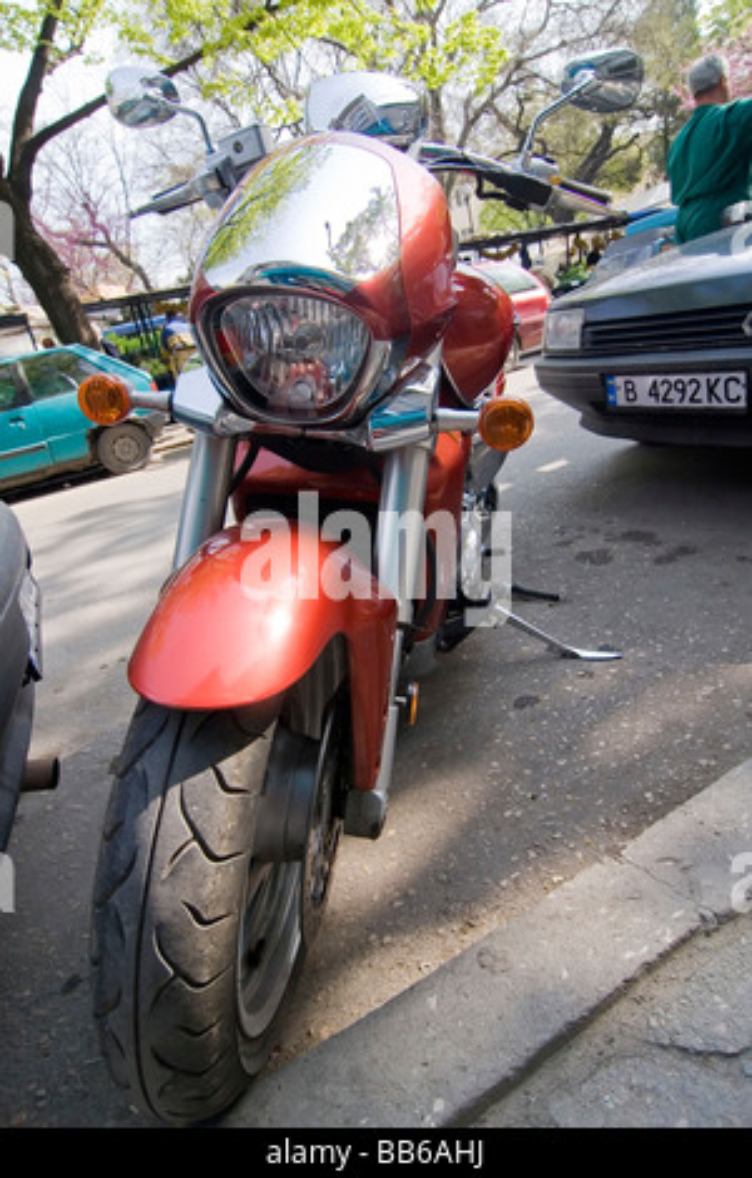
Query: the front fork tube at (204,495) how wide
Result: 2.2 in
Query: Would you mind estimating how wide the chrome headlight housing at (292,354) is?
Result: 8.0 in
Query: To pick up the red front fender at (269,627), how wide is it across?
Result: 7.9 in
Query: Between the front fork tube at (204,495) and the black tire at (204,906), which is further from where the shot was taken?
Result: the front fork tube
